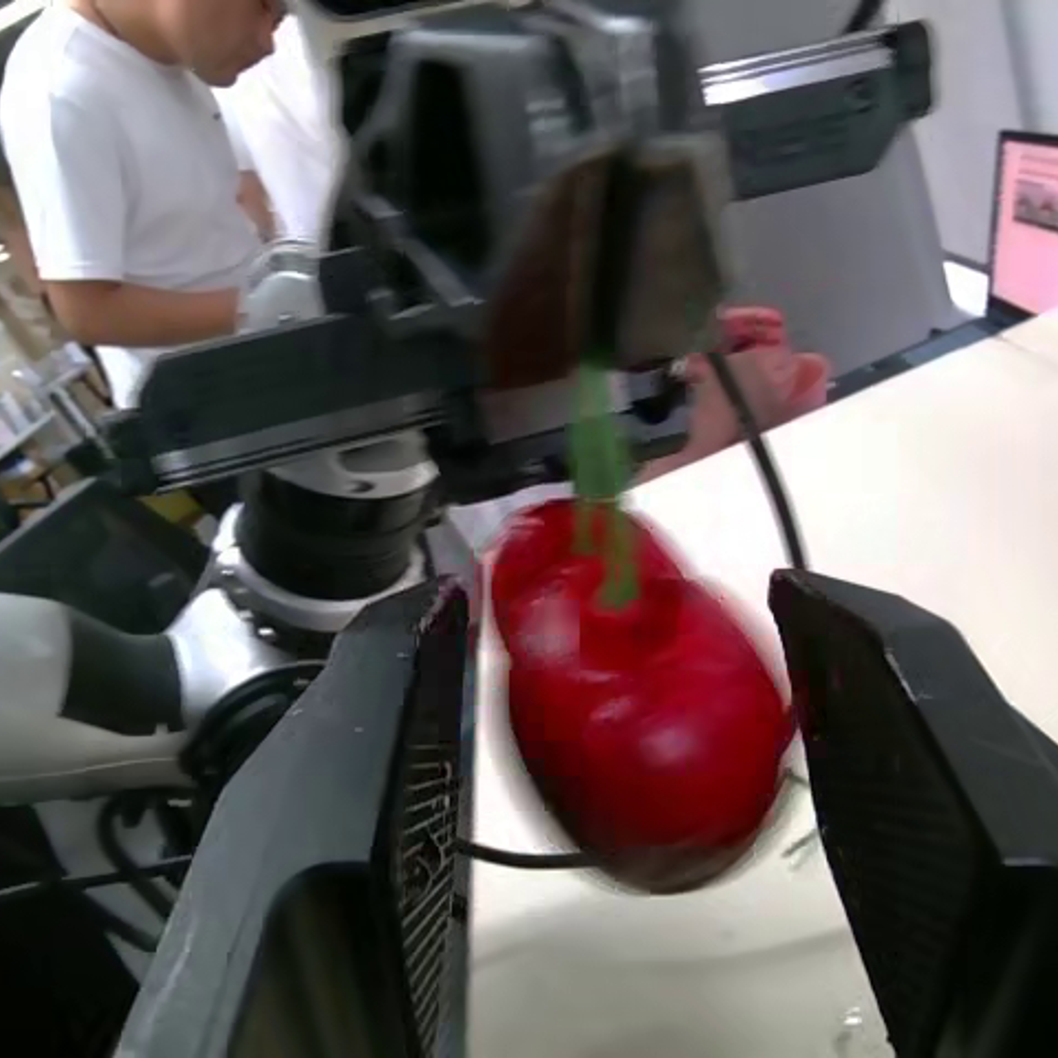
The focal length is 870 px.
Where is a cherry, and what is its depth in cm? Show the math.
Pixel: (638, 702)
Opposite edges: (516, 741), (741, 624)
Apparent span = √((741 - 516)² + (741 - 624)²) = 254 px
Actual span ≈ 2.5 cm
Distance = focal length × actual span / apparent span = 870 × 2.5 / 254 = 8.6 cm
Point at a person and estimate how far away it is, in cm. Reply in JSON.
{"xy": [128, 199], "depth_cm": 93.2}
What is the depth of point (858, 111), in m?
0.114
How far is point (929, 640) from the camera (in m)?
0.071
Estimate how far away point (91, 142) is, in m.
0.907
